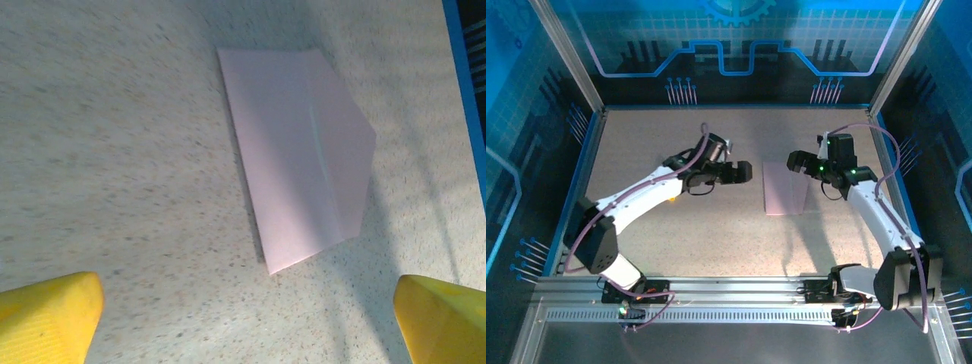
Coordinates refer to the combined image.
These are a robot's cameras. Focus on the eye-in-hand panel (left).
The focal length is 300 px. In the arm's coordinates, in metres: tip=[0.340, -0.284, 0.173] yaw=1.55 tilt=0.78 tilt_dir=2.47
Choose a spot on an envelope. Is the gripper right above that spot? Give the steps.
Envelope: pixel (296, 159)
Spot straight below the gripper: (141, 246)
Gap right in the picture ~ 0.154 m
Gap up in the picture ~ 0.084 m
Picture right, in the arm's axes = (cos(yaw), sin(yaw)) = (cos(1.55), sin(1.55)) = (0.021, 1.000)
Picture up, in the arm's axes = (-sin(yaw), cos(yaw)) = (-1.000, 0.021)
Move = gap right * picture right + gap up * picture up = 0.154 * (0.021, 1.000) + 0.084 * (-1.000, 0.021) = (-0.081, 0.156) m
Target = tip + move = (0.340, -0.284) + (-0.081, 0.156) = (0.259, -0.128) m
Distance to move = sqrt((-0.081)**2 + 0.156**2) = 0.176 m
Lined up (within 0.02 m)? 0.176 >= 0.02, so no
